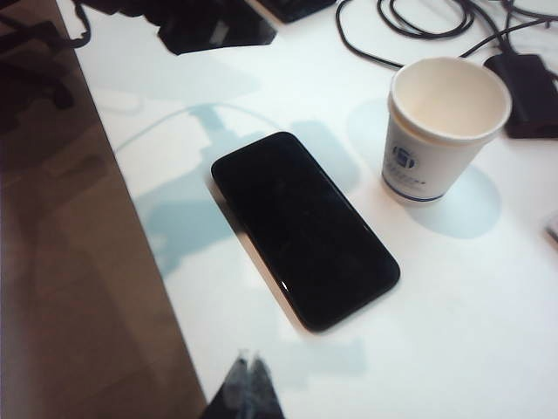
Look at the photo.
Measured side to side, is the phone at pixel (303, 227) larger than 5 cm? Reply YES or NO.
YES

